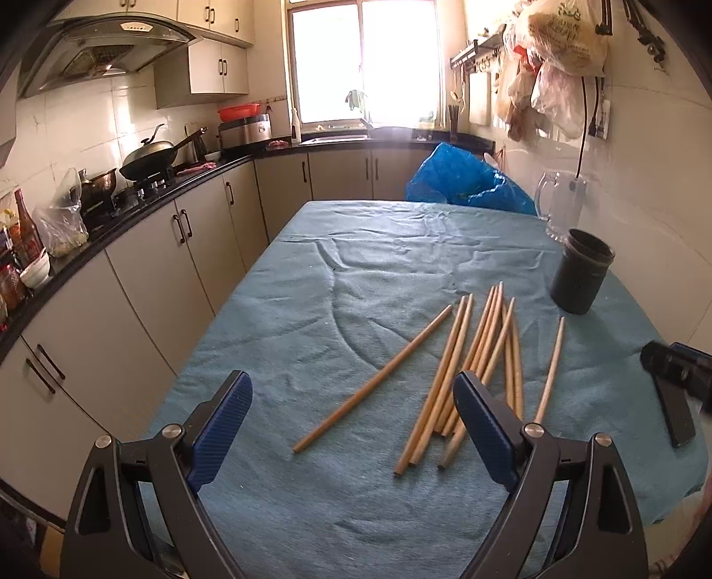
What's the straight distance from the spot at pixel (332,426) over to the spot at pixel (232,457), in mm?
89 millimeters
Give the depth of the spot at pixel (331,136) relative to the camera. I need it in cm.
170.4 centimeters
